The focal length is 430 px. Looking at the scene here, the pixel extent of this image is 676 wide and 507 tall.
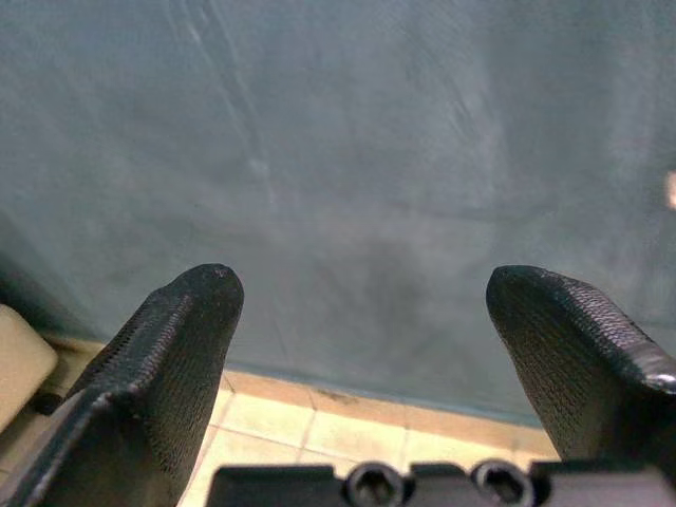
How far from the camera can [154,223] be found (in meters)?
0.597

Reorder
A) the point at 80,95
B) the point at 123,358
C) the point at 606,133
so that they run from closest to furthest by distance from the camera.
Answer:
the point at 123,358 < the point at 606,133 < the point at 80,95

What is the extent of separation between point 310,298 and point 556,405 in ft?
1.784

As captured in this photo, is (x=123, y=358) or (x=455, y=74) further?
(x=455, y=74)

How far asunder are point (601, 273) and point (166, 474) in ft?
1.564

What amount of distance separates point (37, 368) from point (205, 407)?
3.470 feet

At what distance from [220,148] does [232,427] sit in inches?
24.91

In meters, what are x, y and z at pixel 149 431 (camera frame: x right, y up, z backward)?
(-0.027, -0.026, -0.062)

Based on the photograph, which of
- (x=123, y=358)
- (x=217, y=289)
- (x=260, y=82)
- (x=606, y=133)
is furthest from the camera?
(x=260, y=82)

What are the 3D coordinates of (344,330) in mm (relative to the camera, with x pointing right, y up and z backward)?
(10, -123, -648)

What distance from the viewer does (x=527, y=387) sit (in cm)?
8.8

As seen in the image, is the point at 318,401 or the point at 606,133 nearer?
the point at 606,133

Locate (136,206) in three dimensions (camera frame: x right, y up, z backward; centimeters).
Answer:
(-27.5, 5.8, -58.3)

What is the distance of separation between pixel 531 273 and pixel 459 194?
0.349m

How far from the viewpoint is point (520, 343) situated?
0.089 metres

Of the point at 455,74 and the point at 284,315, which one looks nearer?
the point at 455,74

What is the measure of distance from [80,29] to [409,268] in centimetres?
42.2

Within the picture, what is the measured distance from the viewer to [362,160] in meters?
0.423

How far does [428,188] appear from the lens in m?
0.425

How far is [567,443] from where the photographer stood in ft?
0.240

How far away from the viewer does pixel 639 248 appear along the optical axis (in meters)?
0.409

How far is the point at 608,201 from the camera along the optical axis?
0.383 metres

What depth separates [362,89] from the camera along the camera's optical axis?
37.4 centimetres
